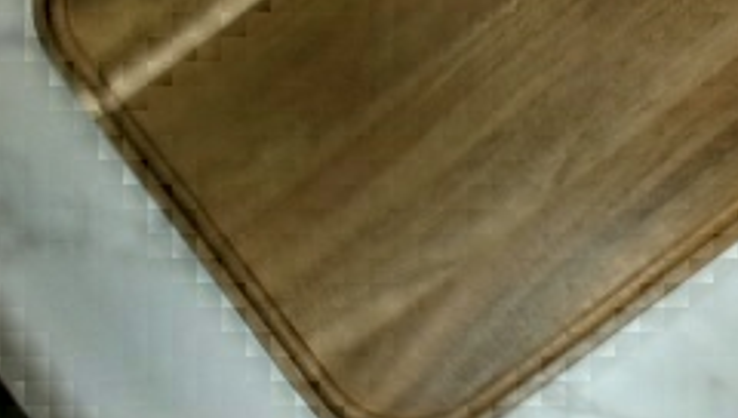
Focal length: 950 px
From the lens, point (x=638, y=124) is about 0.42 m away.
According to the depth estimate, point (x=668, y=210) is 0.42 m from the camera.
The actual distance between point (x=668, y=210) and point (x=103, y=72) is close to 0.27 m.
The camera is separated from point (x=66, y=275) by 0.46 m.
